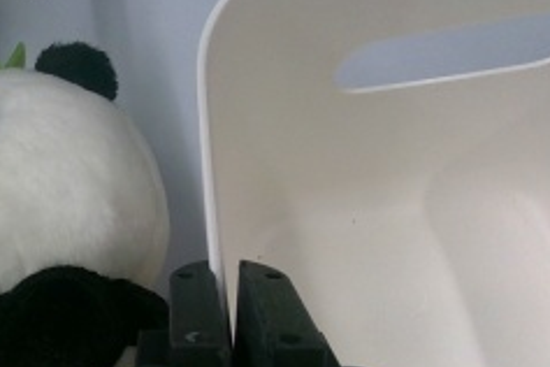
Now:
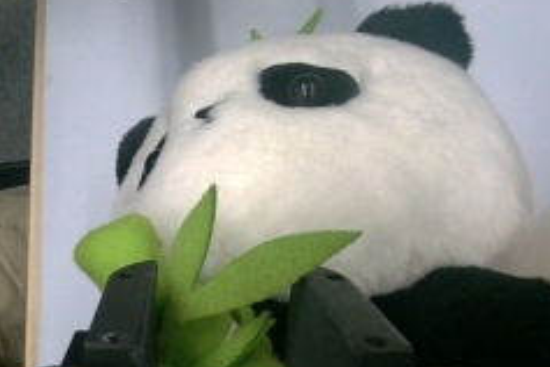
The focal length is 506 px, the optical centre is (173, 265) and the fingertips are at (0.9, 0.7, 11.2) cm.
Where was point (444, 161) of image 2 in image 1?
[37, 184]
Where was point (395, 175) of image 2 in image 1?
out of view
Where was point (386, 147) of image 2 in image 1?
out of view
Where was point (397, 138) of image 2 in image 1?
out of view
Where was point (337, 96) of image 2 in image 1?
out of view
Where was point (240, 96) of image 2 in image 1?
out of view
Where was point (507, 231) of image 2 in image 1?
[103, 232]
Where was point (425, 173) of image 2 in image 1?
[19, 195]
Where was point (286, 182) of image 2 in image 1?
out of view
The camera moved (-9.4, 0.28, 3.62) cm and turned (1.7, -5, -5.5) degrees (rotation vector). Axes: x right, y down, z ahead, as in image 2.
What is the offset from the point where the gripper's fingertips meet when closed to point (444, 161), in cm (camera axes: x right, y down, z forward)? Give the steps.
Match in image 1: (37, 184)
Lens distortion: small
With the camera's turn undone = (37, 184) rotated by (-1.7, 5, 5.5) degrees = (91, 190)
Parallax in x = 91 − 444 = -353 px
Pixels from centre = 91 − 173 = -82 px
Depth = (focal length × move right − pixels from centre × move ahead) / parallax = (506 × (-9.4) − (-82) × 3.62) / (-353) = (-4756.4 − (-296.84)) / (-353) = -4459.56 / (-353) = 12.6 cm
Right of the camera = (x − centre x) × depth / focal length = (444 − 173) × 12.6 / 506 = 6.7 cm
Down from the camera = (y − centre y) × depth / focal length = (161 − 265) × 12.6 / 506 = -2.6 cm
Offset = (right, down, depth) − fingertips = (6.7, -2.6, 12.6) − (0.9, 0.7, 11.2) = (5.8, -3.3, 1.4) cm
Would the fingertips close on that exact spot? no
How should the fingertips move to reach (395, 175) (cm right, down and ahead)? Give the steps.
Match in image 1: out of view, so can't triangulate
Depth ≈ 12.4 cm
Right of the camera = (x − centre x) × depth / focal length = (395 − 173) × 12.4 / 506 = 5.4 cm
Down from the camera = (y − centre y) × depth / focal length = (175 − 265) × 12.4 / 506 = -2.2 cm
Offset = (right, down, depth) − fingertips = (5.4, -2.2, 12.4) − (0.9, 0.7, 11.2) = (4.5, -2.9, 1.2) cm
Would the fingertips close on that exact spot? no
